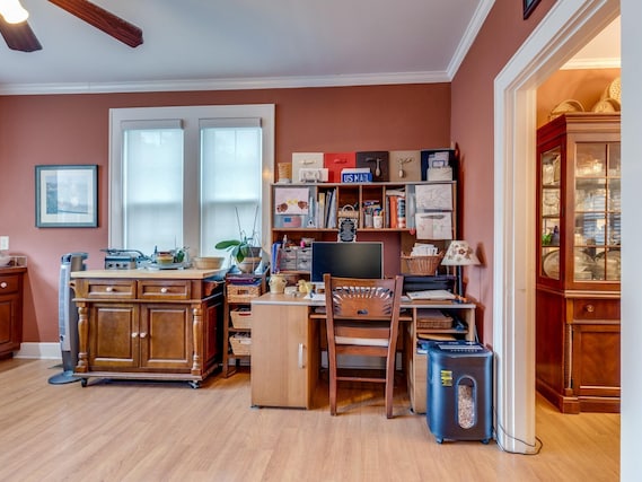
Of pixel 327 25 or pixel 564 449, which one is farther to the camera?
pixel 327 25

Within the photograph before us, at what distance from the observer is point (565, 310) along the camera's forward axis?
2.38 m

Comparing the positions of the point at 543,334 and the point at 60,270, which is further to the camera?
the point at 60,270

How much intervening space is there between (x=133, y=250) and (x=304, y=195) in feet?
5.84

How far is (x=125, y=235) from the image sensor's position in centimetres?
354

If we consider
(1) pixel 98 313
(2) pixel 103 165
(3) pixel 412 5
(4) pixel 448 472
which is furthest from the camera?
(2) pixel 103 165

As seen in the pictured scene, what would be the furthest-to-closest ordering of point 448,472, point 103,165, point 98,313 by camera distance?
point 103,165, point 98,313, point 448,472

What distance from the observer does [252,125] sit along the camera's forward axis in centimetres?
337

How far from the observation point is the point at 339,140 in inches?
130

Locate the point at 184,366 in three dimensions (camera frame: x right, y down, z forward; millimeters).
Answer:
(-1068, 983, 2847)

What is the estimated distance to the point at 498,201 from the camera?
1.99 m

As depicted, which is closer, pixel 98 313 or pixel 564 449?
pixel 564 449

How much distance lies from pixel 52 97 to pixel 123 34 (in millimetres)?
2227

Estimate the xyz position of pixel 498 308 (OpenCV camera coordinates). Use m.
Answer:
(1.01, 0.38, 1.99)

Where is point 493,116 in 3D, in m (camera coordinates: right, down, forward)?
(1.03, -0.74, 2.10)

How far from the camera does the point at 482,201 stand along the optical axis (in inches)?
91.9

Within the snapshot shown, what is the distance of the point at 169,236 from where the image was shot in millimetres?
3502

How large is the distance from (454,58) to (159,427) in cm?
344

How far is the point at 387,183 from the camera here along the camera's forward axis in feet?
9.61

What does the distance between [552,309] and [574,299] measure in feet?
0.61

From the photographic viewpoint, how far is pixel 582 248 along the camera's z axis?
2.41 m

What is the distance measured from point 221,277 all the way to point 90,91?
7.43 ft

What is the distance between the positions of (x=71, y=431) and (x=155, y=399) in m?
0.55
